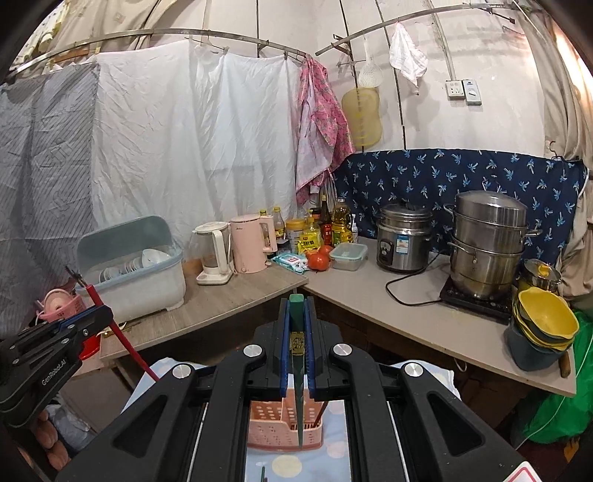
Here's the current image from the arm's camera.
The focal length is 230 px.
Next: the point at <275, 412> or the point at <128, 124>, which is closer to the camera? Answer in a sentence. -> The nearer one is the point at <275, 412>.
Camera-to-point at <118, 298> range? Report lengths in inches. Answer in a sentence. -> That's 21.4 in.
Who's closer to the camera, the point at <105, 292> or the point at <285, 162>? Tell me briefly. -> The point at <105, 292>.
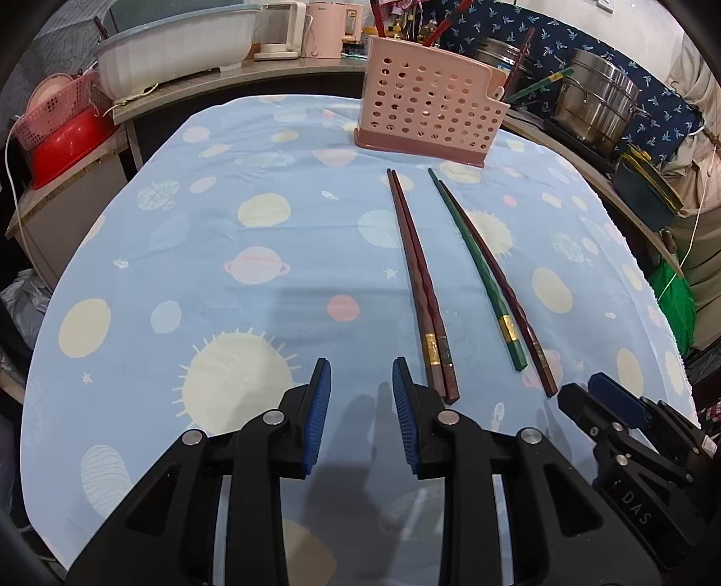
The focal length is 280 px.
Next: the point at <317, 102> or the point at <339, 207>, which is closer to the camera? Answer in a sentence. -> The nearer one is the point at <339, 207>.
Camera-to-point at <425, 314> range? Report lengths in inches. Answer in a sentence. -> That's 6.7 in.
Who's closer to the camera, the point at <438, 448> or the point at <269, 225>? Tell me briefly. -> The point at <438, 448>.
